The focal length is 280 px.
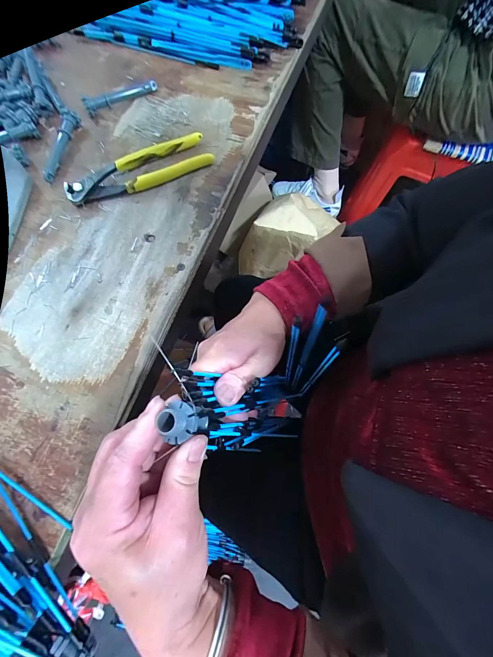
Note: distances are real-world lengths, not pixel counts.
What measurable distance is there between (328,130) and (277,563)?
41.25 inches

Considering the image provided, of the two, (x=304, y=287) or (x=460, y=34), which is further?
(x=460, y=34)

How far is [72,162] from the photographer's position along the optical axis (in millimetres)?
348

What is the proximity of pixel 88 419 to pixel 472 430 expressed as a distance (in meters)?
0.274

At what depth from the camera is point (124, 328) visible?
10.84 inches

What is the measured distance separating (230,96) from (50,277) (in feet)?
1.065

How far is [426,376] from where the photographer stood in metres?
0.176

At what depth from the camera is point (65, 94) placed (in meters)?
0.407

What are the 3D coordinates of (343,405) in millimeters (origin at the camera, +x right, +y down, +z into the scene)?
(97, 76, 281)

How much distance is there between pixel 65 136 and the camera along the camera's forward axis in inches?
13.77

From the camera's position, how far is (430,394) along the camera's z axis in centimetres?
16.9

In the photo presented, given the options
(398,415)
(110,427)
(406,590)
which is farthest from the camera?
(110,427)

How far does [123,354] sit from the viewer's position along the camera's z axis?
0.265 metres

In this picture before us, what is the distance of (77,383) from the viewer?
259 mm

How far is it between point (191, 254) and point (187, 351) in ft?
2.700

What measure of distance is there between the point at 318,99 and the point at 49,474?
0.953 metres

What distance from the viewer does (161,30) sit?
418 mm

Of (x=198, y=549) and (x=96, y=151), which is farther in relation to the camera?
(x=96, y=151)

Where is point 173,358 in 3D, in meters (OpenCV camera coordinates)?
(-0.278, 0.113, 1.078)

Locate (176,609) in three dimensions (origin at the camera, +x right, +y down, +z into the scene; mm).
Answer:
(-36, 145, 146)

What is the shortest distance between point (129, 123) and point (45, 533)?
1.496 ft

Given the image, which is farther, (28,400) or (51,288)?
(51,288)

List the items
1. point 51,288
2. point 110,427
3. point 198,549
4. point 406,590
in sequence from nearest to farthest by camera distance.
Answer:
point 406,590
point 198,549
point 110,427
point 51,288
